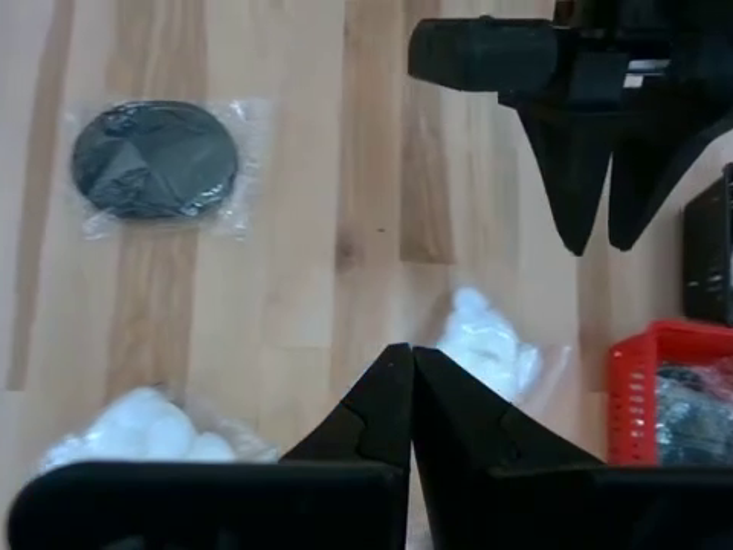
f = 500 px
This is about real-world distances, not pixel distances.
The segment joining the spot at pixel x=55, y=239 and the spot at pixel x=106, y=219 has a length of 31 millimetres.
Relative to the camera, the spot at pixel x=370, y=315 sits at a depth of 325 millimetres.
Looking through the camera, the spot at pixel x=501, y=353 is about 311 millimetres away.
